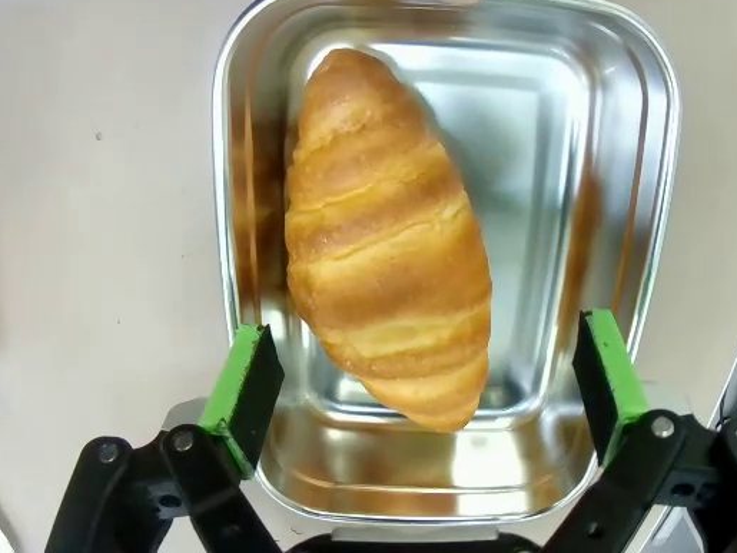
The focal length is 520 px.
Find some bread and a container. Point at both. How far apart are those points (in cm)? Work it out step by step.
Bread: at (384, 238), depth ≈ 15.3 cm
Container: at (626, 82), depth ≈ 14.8 cm
Gap across the image ≈ 8.9 cm
Depth gap = 15.3 - 14.8 = 0.5 cm
Straight-line distance = √(gap across the image² + depth gap²) = √(8.9² + 0.5²) = 8.9 cm
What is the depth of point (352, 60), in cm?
15.3
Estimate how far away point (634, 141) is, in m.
0.150
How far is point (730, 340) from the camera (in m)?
0.215
